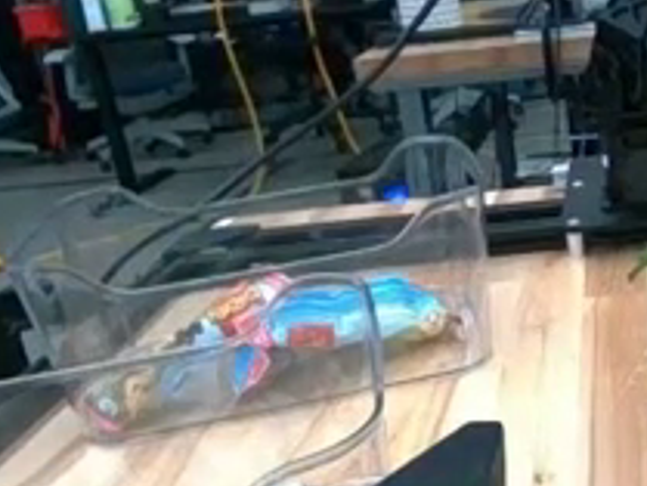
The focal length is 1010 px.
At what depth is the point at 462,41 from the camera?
1.986 meters

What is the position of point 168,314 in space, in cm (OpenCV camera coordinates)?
(-8.3, 4.1, 61.0)

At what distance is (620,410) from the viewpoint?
1.622ft

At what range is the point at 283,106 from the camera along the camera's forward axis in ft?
14.432

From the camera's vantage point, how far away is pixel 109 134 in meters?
4.363

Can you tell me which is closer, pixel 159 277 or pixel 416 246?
pixel 416 246

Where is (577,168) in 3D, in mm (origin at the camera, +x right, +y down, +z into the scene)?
(211, -63, 824)

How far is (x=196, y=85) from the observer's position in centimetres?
447.4

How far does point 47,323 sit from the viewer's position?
2.068 ft

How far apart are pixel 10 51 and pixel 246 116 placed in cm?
100.9

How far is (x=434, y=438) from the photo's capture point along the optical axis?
510 mm

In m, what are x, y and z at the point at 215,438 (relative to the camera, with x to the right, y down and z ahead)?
(-0.055, 0.106, 0.569)

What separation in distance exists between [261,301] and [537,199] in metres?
0.327

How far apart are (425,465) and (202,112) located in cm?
447.6

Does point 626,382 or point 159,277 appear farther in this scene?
point 159,277

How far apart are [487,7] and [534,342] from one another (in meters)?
1.686

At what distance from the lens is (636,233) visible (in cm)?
71.7

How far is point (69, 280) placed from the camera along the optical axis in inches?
24.39

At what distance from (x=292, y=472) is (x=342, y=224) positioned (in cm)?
36.9

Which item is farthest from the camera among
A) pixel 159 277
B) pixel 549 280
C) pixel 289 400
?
pixel 159 277

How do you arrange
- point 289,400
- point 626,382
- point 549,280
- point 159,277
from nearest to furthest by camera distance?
point 626,382 → point 289,400 → point 549,280 → point 159,277

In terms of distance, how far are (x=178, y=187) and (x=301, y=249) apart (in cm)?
340.3
